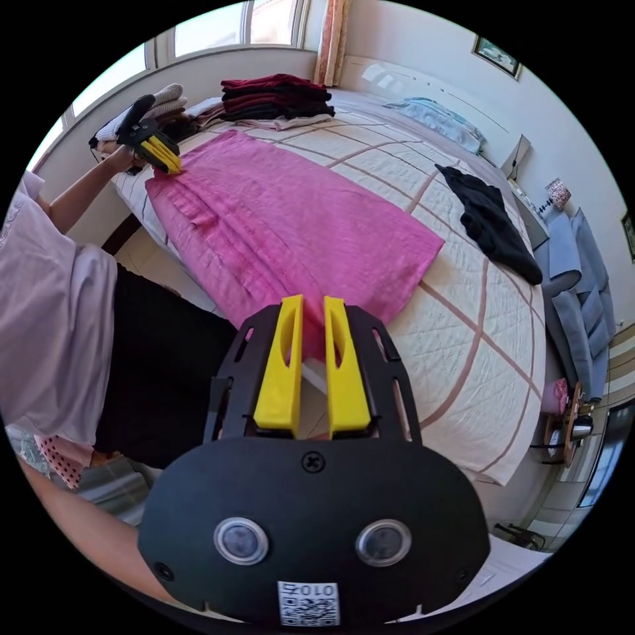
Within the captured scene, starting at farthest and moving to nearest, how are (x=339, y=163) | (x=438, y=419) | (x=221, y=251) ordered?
(x=339, y=163) > (x=221, y=251) > (x=438, y=419)

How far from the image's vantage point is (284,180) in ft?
0.85

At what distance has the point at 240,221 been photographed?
0.23 metres

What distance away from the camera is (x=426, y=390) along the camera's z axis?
0.19 m

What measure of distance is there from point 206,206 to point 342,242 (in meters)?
0.24

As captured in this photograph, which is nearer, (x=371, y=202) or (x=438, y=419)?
(x=438, y=419)

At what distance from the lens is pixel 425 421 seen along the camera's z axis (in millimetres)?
189

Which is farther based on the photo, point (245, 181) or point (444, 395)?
point (245, 181)

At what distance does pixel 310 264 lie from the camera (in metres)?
0.21

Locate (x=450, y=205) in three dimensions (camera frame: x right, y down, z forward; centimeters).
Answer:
(31.7, -28.0, 31.7)

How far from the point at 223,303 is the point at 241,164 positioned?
301mm

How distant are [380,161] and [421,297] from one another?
392 millimetres

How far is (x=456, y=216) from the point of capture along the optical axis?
30.5 centimetres

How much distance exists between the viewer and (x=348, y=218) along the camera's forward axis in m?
0.23

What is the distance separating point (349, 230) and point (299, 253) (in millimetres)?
75

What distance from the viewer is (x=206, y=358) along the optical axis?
24.8cm

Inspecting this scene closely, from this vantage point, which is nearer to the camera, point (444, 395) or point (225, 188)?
point (444, 395)

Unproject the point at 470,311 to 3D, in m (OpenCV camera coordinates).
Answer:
(0.227, -0.018, 0.219)

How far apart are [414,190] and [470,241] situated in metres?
0.16

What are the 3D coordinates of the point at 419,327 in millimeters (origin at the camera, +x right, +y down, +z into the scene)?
(124, 5, 206)

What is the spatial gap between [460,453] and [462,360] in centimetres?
14.1

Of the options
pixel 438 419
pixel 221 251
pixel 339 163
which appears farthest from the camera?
pixel 339 163

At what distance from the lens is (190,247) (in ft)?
0.75
